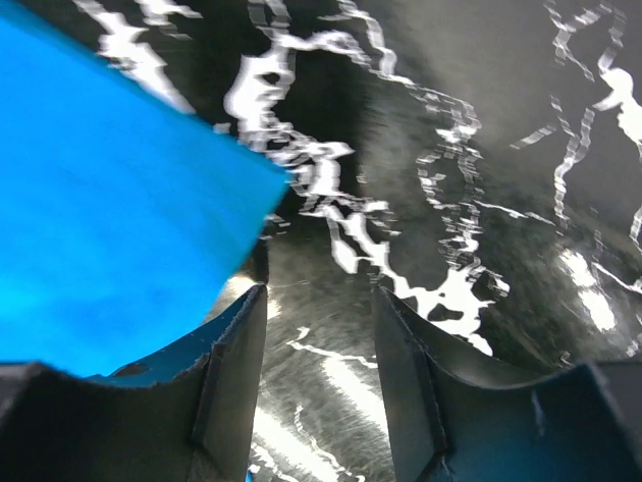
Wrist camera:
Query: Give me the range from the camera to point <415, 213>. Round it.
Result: Somewhere near 6 inches.
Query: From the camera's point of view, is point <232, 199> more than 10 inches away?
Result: no
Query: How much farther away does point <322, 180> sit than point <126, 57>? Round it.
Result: 1 inch more distance.
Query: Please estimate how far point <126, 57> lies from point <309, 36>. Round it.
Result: About 2 inches, straight-line.
